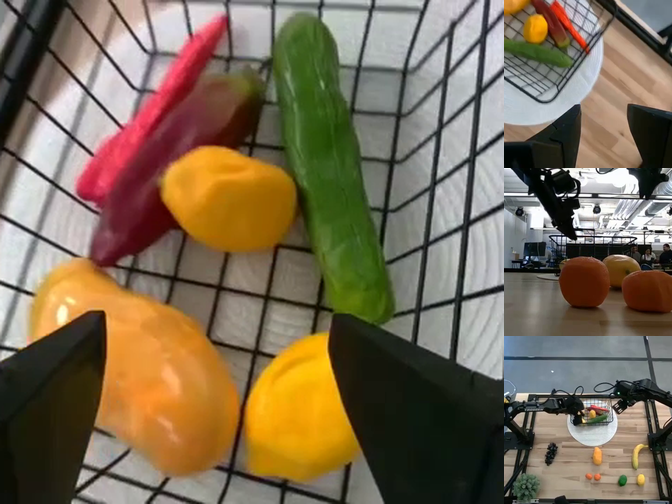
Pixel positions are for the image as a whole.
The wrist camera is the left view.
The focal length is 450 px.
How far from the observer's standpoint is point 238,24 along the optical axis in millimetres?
293

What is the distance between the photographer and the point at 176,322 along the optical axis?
196mm

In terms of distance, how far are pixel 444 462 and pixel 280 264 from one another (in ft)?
0.577

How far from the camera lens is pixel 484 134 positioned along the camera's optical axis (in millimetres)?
261

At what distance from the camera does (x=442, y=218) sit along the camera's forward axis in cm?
24.9

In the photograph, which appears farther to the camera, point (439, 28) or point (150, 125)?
point (439, 28)

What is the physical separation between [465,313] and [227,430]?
5.14 inches

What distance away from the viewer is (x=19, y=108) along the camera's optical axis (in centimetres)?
28.5

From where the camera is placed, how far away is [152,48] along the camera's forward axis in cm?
29.2

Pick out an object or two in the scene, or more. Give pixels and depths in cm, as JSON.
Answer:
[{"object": "orange-yellow fruit", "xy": [141, 367], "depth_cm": 17.9}, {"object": "green cucumber", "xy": [330, 167], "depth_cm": 21.9}]

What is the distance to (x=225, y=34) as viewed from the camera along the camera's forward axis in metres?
0.288

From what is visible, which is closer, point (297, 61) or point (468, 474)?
point (468, 474)

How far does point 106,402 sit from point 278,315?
98 millimetres

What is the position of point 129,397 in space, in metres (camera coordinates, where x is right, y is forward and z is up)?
(-0.050, 0.177, -0.058)

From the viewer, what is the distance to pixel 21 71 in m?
0.285

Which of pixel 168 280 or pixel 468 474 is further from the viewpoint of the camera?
pixel 168 280

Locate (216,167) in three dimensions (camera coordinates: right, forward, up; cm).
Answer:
(-1.6, 20.0, 3.7)

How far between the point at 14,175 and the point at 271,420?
0.701 feet
